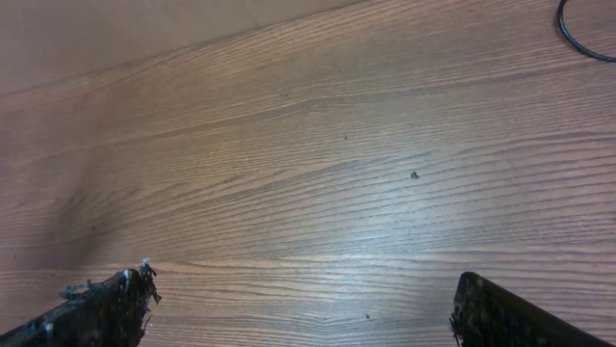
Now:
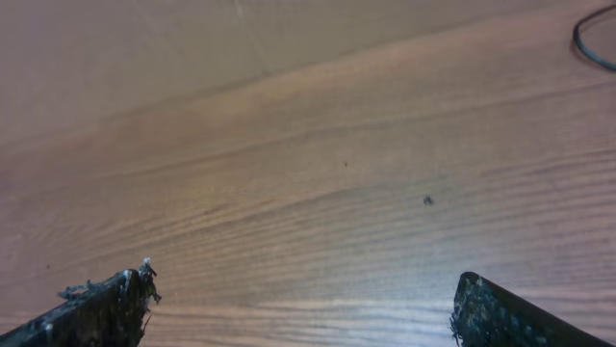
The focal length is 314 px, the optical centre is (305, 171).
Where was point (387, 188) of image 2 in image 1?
[381, 162]
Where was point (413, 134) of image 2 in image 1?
[404, 109]
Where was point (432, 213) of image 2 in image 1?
[417, 186]
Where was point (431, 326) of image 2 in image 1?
[412, 271]
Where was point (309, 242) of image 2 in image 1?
[319, 208]
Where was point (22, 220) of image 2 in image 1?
[47, 184]
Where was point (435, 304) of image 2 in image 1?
[415, 256]
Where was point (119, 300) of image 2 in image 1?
on the gripper
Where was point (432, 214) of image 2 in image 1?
[417, 187]
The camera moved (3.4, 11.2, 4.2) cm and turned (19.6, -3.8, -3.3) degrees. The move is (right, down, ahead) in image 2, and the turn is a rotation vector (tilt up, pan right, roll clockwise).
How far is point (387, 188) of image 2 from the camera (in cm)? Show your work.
Same point in image 1: (381, 162)
Lens distortion: small
Corrected for the turn = (381, 162) rotated by (-19.6, 3.8, 3.3) degrees = (406, 279)
Shift in y = 279 - 188 = 91 px
Pixels from centre = 279 - 171 = 108 px
Depth = (focal length * move down - pixels from centre * move ahead) / shift = (314 * 11.2 - 108 * 4.2) / 91 = (3516.8 - 453.6) / 91 = 3063.2 / 91 = 33.7 cm
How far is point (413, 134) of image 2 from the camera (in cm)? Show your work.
Same point in image 1: (404, 109)
Lens distortion: small
Corrected for the turn = (404, 109) rotated by (-19.6, 3.8, 3.3) degrees = (427, 224)
Shift in y = 224 - 134 = 90 px
Pixels from centre = 224 - 171 = 53 px
Depth = (focal length * move down - pixels from centre * move ahead) / shift = (314 * 11.2 - 53 * 4.2) / 90 = (3516.8 - 222.6) / 90 = 3294.2 / 90 = 36.6 cm
